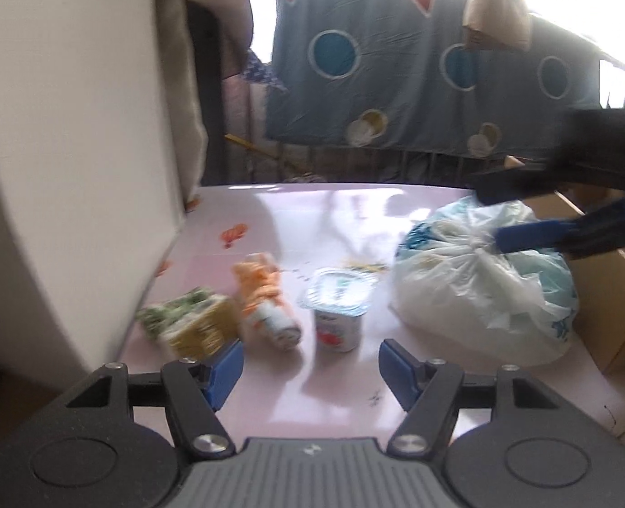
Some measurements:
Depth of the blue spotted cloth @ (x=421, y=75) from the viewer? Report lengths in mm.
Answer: About 1304 millimeters.
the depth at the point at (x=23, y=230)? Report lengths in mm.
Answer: About 189 millimeters.
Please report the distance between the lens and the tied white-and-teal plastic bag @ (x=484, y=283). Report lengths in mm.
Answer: About 307 millimeters.
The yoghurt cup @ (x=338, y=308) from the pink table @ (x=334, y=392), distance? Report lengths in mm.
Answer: About 75 millimeters.
